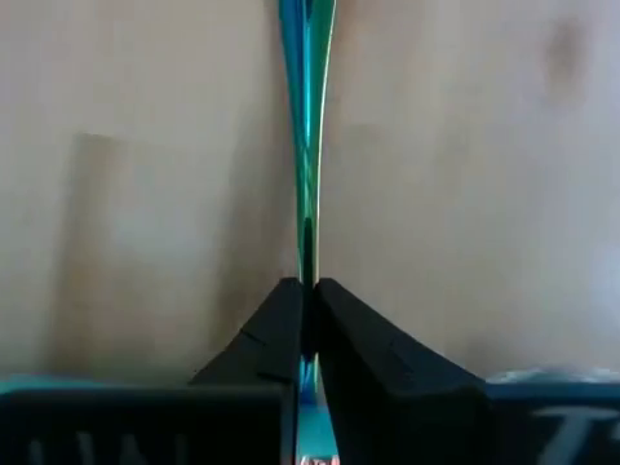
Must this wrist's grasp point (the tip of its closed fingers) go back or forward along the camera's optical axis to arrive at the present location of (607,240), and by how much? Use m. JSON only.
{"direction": "forward", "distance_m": 0.021}

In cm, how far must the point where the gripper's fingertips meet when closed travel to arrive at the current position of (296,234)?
2.0

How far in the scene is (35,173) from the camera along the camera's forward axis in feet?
0.349

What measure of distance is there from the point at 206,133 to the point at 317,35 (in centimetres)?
4.0

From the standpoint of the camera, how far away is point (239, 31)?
113 mm

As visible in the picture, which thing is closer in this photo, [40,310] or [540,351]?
[40,310]

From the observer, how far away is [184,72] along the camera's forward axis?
111 mm

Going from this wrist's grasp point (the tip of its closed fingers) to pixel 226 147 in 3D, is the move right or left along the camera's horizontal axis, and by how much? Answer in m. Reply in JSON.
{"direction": "left", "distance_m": 0.025}

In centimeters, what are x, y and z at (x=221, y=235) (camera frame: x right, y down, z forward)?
(-2.4, 0.1, 11.4)

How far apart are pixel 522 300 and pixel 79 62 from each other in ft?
0.461

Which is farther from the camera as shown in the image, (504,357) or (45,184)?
(504,357)

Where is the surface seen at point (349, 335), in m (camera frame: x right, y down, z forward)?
(0.007, 0.018, 0.076)

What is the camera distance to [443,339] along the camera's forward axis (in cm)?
12.4

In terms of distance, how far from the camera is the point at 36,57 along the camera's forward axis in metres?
0.106

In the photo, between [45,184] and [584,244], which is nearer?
[45,184]

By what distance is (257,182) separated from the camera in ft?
0.378

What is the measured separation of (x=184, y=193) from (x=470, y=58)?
8.9cm

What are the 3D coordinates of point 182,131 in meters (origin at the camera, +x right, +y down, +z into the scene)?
(-0.034, -0.027, 0.112)

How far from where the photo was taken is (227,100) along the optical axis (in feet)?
0.372

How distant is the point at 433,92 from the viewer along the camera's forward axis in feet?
0.399

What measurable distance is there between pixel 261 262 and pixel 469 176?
64 mm

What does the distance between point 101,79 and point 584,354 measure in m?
0.159

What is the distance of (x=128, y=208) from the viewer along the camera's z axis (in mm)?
110

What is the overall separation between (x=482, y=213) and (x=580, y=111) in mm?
42

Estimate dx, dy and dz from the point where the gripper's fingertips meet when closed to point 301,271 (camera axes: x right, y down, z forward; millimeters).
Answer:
(-4, -7, 5)
